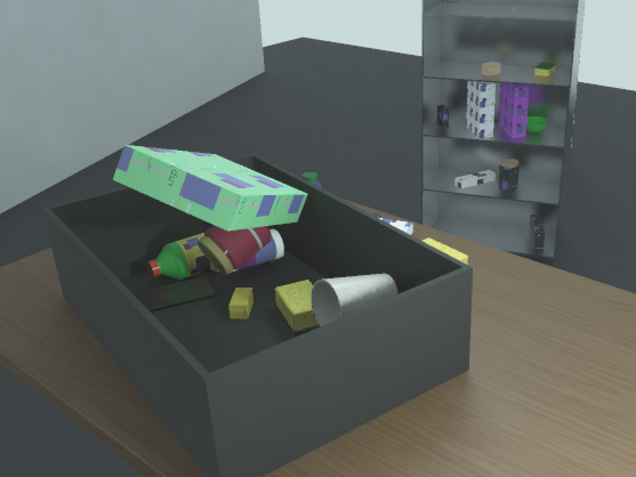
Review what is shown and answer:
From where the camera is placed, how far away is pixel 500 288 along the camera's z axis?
131.4 centimetres

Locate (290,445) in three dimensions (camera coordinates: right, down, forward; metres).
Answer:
(-0.034, 0.256, 0.954)

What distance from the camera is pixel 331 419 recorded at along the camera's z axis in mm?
980

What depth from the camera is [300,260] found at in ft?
4.72

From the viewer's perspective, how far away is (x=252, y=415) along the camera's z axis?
0.90m

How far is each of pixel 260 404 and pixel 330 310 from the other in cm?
26.7

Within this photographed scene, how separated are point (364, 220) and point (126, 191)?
43.7 cm

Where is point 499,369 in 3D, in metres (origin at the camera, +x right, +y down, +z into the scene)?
(0.265, 0.191, 1.108)

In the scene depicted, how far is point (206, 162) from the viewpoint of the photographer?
1.21 metres

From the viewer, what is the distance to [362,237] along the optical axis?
1.23 metres

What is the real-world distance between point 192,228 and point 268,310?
27.1cm

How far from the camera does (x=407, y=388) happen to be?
1044 mm

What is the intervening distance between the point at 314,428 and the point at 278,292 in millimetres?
335

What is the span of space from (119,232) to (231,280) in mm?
213

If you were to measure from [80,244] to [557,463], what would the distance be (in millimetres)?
740

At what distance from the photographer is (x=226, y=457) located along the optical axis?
90.1 cm

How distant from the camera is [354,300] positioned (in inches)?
42.62

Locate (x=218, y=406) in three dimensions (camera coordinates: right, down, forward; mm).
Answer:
(-111, 188, 868)
